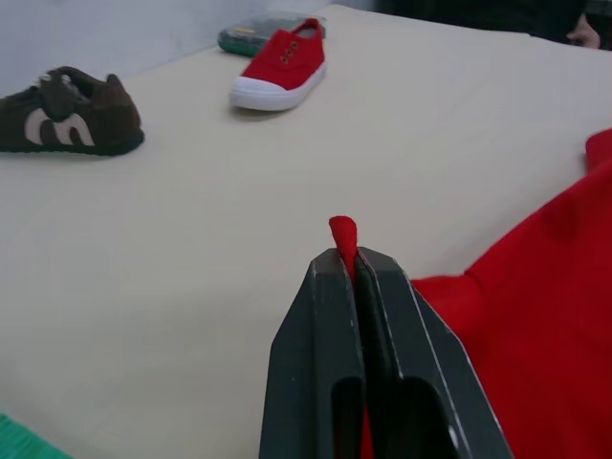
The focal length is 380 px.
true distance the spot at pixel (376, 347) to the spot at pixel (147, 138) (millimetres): 402
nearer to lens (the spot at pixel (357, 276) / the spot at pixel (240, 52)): spot at pixel (357, 276)
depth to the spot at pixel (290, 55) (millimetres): 458
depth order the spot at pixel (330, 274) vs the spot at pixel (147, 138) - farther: spot at pixel (147, 138)
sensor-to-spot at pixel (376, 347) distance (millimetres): 64
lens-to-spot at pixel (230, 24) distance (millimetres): 566
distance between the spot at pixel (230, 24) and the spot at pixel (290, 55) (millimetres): 174
